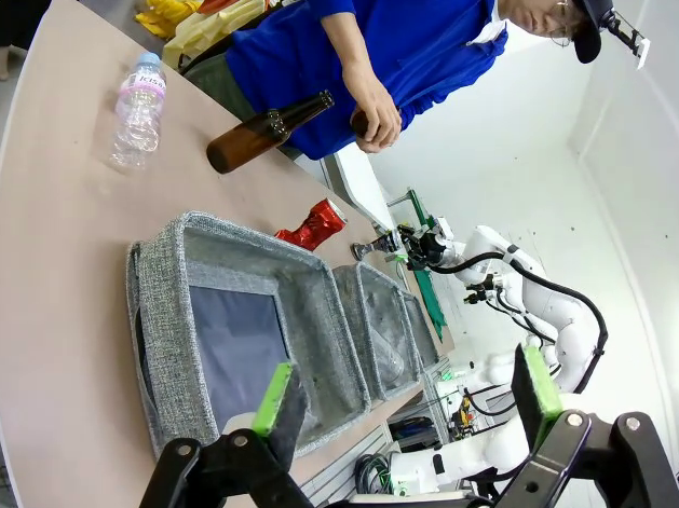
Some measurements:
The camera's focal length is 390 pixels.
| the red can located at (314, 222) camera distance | 2 ft. |
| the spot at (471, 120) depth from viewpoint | 9 ft. |
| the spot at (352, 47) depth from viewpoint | 2 ft. |
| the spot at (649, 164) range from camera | 7 ft. |
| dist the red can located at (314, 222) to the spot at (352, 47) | 1 ft. |
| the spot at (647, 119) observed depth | 6 ft. |
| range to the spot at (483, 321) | 11 ft. |
